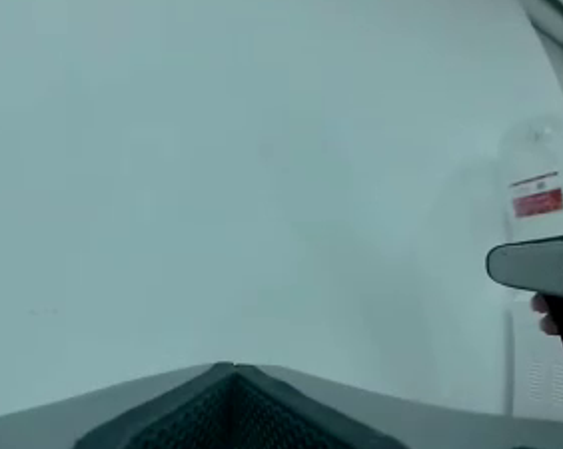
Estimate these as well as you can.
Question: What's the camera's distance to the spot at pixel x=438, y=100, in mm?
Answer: 810 mm.

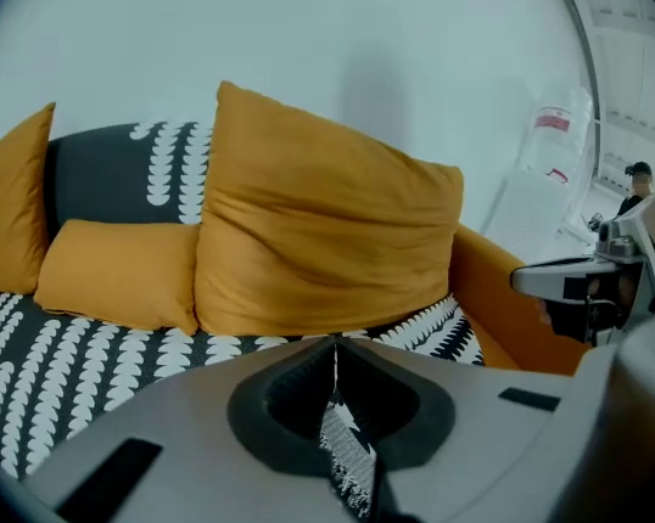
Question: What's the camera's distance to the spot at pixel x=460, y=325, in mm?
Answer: 336 mm.

